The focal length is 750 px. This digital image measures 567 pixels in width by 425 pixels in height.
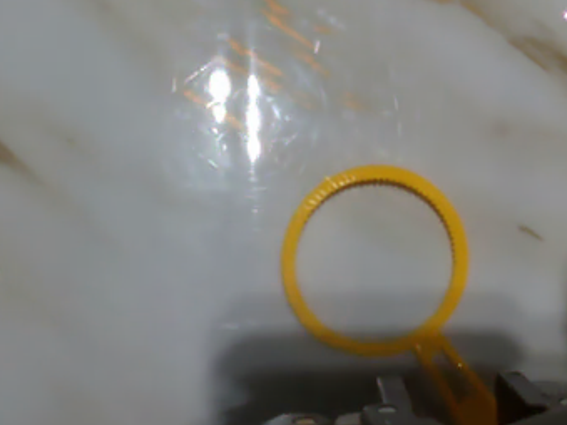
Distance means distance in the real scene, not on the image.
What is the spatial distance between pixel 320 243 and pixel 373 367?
0.043 m

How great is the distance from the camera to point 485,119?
0.790 ft

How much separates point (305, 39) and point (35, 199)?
97mm

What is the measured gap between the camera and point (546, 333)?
0.239 meters

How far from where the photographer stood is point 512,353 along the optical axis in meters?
0.239

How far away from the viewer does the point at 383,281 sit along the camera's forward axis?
0.782 feet

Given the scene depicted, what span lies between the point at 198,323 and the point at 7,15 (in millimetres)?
111

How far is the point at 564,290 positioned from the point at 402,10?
104 mm

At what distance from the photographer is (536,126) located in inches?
9.50

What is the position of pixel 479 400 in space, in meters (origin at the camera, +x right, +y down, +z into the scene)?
(0.062, 0.060, 0.237)

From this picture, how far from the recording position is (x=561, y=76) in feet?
0.794

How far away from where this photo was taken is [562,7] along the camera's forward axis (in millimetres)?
243

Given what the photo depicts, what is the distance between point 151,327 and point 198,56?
86 mm

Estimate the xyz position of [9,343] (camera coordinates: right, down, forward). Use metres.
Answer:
(-0.083, 0.040, 0.235)

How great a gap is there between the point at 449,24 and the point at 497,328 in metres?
0.099

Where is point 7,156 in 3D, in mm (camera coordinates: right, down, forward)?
(-84, -17, 237)

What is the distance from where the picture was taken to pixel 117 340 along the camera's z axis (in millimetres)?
235

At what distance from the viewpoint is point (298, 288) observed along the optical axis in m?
0.237
